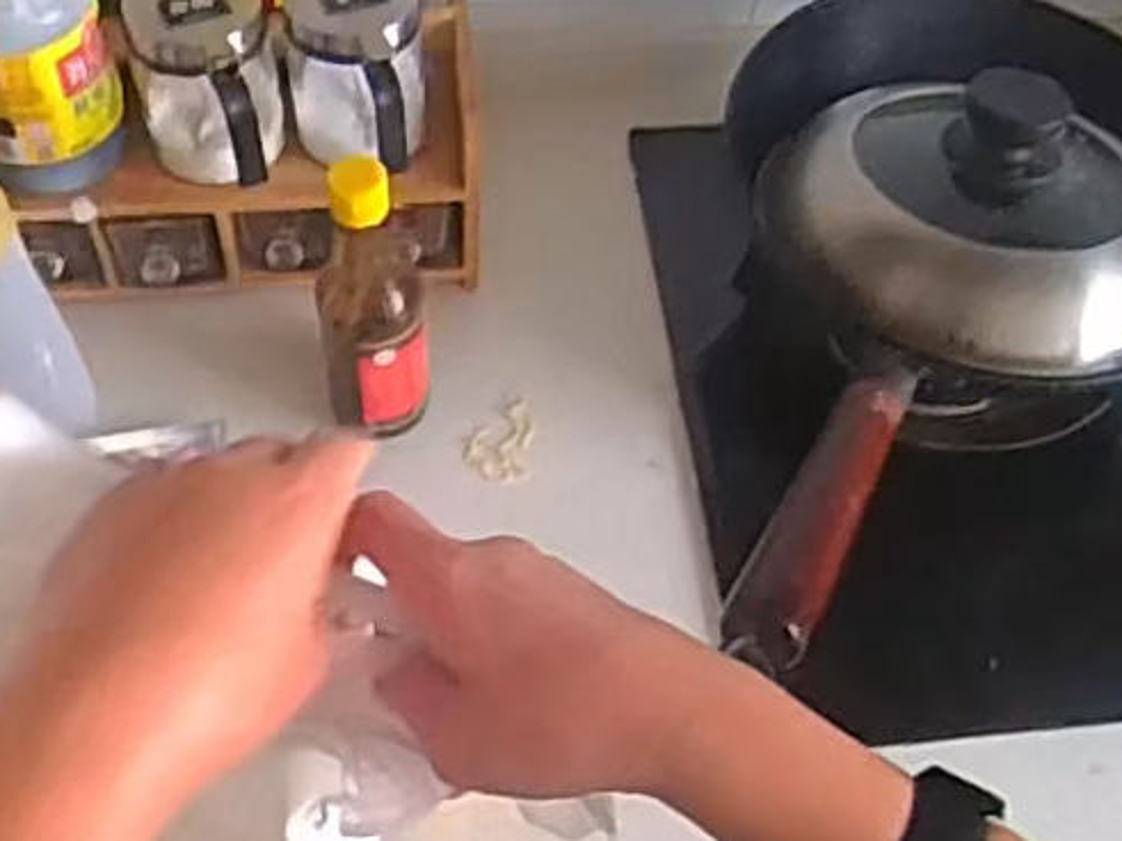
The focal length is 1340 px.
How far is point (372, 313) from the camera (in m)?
0.680
